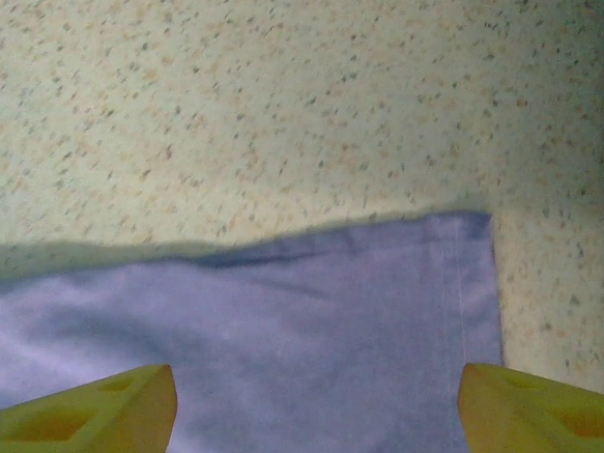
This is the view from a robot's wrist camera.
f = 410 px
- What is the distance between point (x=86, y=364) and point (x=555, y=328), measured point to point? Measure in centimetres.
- 19.9 centimetres
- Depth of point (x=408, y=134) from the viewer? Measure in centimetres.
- It's about 16.9 centimetres away.
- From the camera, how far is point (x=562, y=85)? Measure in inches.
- Estimated at 6.3 inches.
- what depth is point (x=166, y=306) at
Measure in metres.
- About 0.179 metres from the camera.
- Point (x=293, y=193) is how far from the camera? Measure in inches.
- Depth: 6.9 inches.
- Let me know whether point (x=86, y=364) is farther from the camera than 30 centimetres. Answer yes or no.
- No
